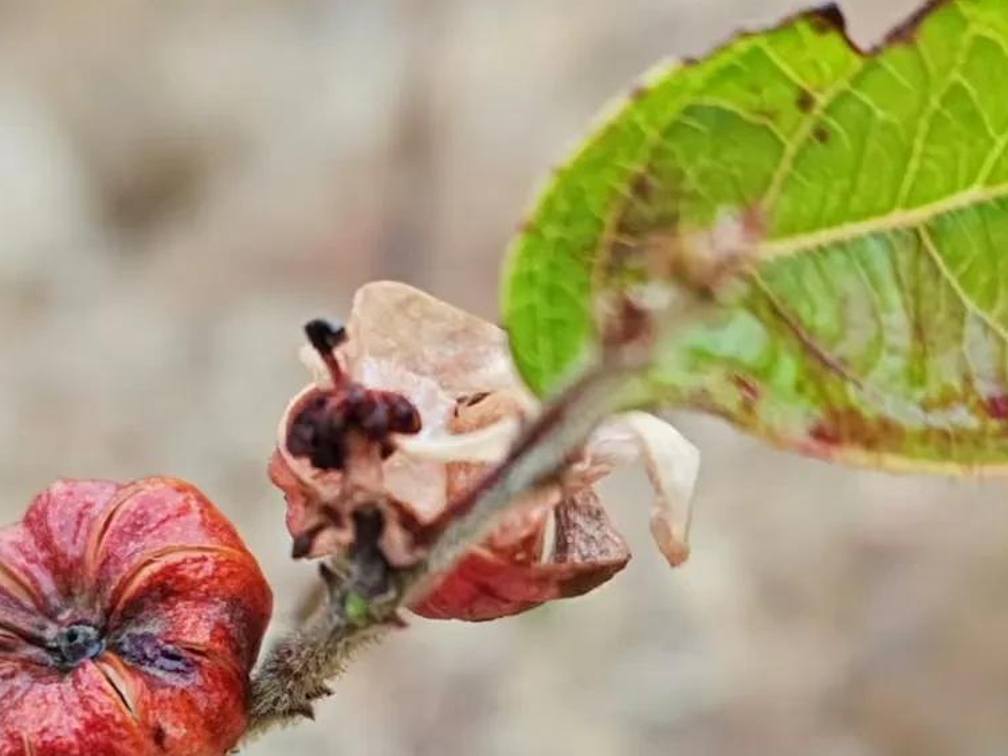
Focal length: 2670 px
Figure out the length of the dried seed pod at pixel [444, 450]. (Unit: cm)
1.4 cm
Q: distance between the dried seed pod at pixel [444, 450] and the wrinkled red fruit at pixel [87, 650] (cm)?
1.5 cm
